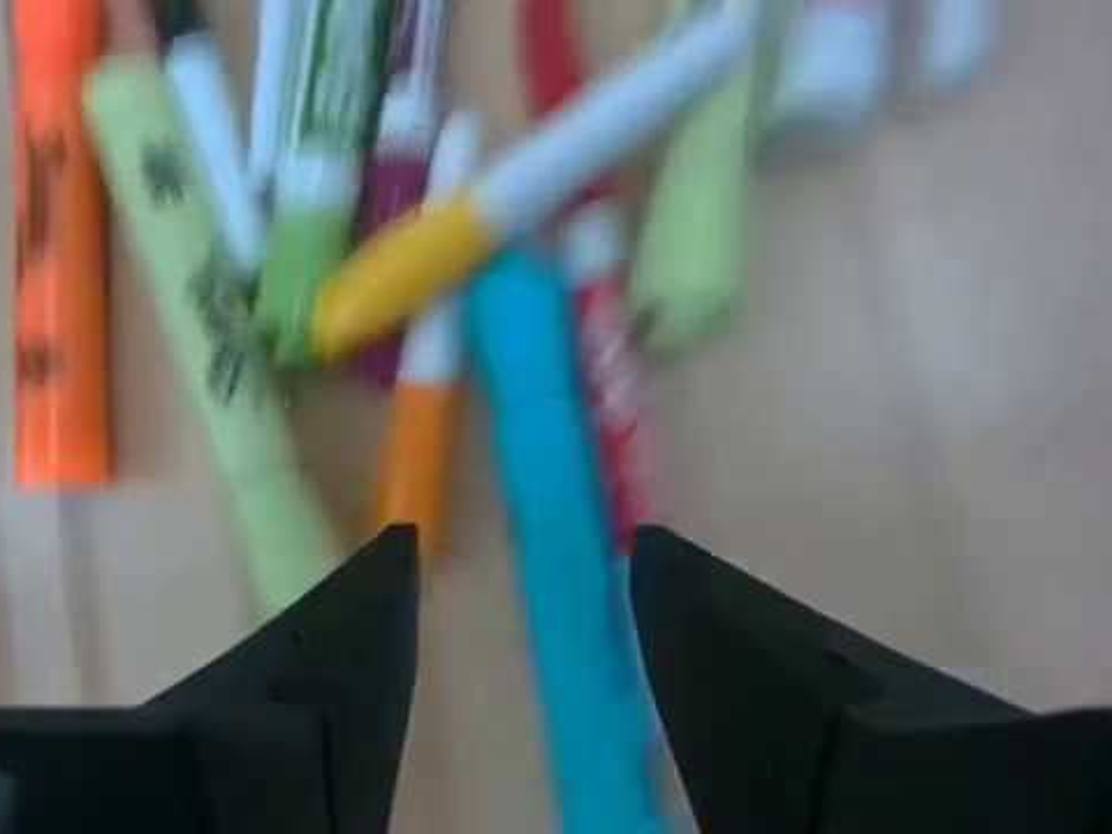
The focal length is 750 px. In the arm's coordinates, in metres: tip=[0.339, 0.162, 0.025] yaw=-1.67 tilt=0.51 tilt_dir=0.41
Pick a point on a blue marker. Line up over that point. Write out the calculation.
Blue marker: pixel (550, 522)
Spot straight below the gripper: (548, 539)
Gap right in the image ≈ 0.000 m
Gap up in the image ≈ 0.003 m
Image right, in the arm's axes = (cos(yaw), sin(yaw)) = (cos(-1.67), sin(-1.67)) = (-0.099, -0.995)
Image up, in the arm's axes = (-sin(yaw), cos(yaw)) = (0.995, -0.099)
Move = gap right · image right + gap up · image up = 0.000 · (-0.099, -0.995) + 0.003 · (0.995, -0.099) = (0.003, 0.000) m
Goal = tip + move = (0.339, 0.162) + (0.003, 0.000) = (0.342, 0.162) m
Length of the move = √(0.003² + 0.000²) = 0.003 m
Lined up already (within 0.02 m)? 0.003 < 0.02, so yes
